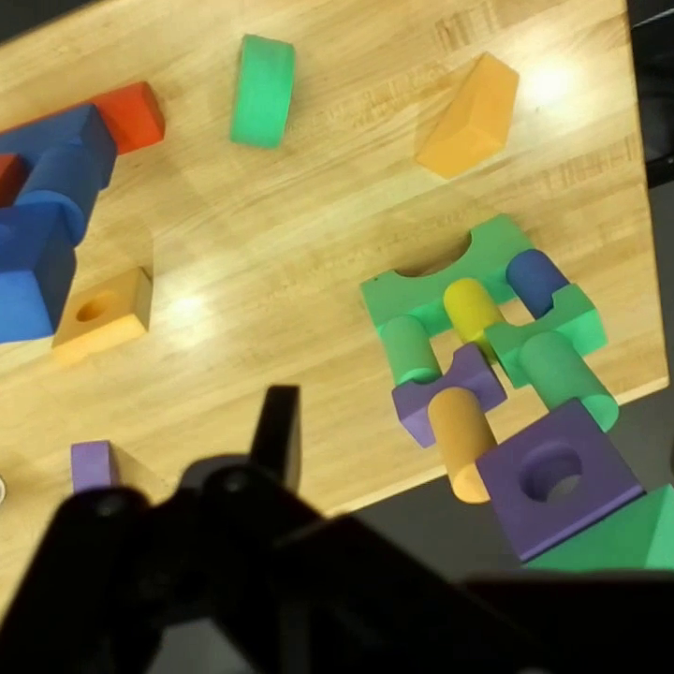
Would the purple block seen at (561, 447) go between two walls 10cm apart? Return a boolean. True
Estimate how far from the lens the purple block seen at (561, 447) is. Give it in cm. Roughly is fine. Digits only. 39
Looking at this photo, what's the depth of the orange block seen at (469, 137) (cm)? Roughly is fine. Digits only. 54
